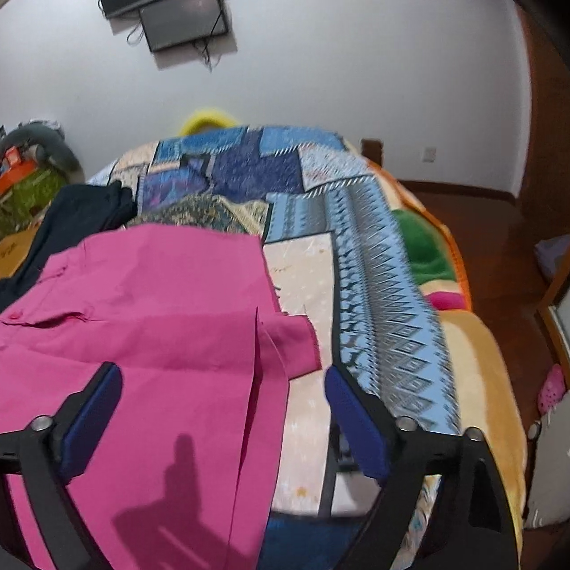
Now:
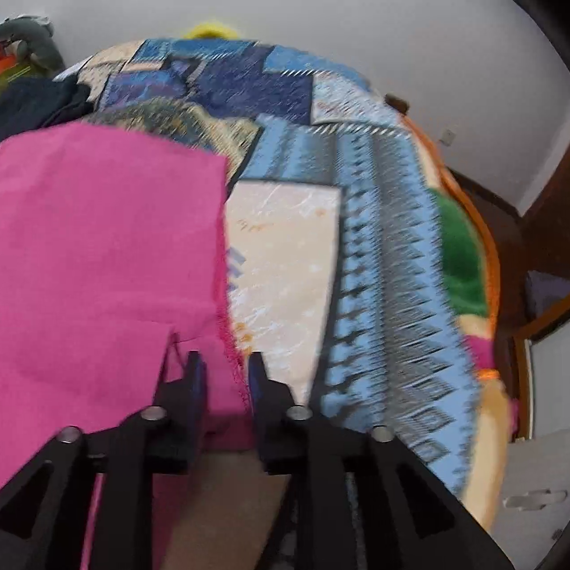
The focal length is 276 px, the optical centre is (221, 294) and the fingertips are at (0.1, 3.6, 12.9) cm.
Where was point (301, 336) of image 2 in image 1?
[320, 312]
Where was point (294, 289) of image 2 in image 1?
[312, 295]
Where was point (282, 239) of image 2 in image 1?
[300, 272]
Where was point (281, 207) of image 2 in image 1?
[296, 254]
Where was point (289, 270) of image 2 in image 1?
[307, 287]
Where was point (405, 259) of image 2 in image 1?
[380, 263]
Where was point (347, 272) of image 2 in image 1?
[342, 277]
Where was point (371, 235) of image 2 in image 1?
[356, 256]
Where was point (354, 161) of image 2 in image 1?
[338, 211]
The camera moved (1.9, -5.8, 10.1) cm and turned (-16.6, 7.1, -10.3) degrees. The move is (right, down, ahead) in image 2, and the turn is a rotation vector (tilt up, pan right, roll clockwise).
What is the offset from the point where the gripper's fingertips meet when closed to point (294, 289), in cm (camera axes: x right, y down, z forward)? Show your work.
Same point in image 1: (312, 295)
Lens distortion: small
With the camera's turn undone = (312, 295) rotated by (16.6, -7.1, 10.3) degrees = (283, 228)
Parallax in y = 228 − 289 = -61 px
Pixels from centre = 228 − 294 = -66 px
Depth = (focal length × move down − pixels from centre × move ahead) ÷ parallax = (276 × (-5.8) − (-66) × 10.1) ÷ (-61) = (-1600.8 − (-666.6)) ÷ (-61) = -934.2 ÷ (-61) = 15.3 cm
Right of the camera = (x − centre x) × depth ÷ focal length = (294 − 221) × 15.3 ÷ 276 = 4.0 cm
Down from the camera = (y − centre y) × depth ÷ focal length = (289 − 294) × 15.3 ÷ 276 = -0.3 cm
Offset = (right, down, depth) − fingertips = (4.0, -0.3, 15.3) − (0.1, 3.6, 12.9) = (3.9, -3.9, 2.4) cm
Would the fingertips close on that exact spot? no
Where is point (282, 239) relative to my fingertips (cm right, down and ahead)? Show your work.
Same point in image 1: (300, 272)
Lens distortion: small
With the camera's turn undone = (300, 272) rotated by (16.6, -7.1, 10.3) degrees = (278, 202)
Parallax in y = 202 − 239 = -37 px
Pixels from centre = 202 − 294 = -92 px
Depth = (focal length × move down − pixels from centre × move ahead) ÷ parallax = (276 × (-5.8) − (-92) × 10.1) ÷ (-37) = (-1600.8 − (-929.2)) ÷ (-37) = -671.6 ÷ (-37) = 18.2 cm
Right of the camera ≈ 4.1 cm
Down from the camera ≈ -3.8 cm
Offset = (right, down, depth) − fingertips = (4.1, -3.8, 18.2) − (0.1, 3.6, 12.9) = (4.0, -7.4, 5.3) cm
Would the fingertips close on that exact spot? no
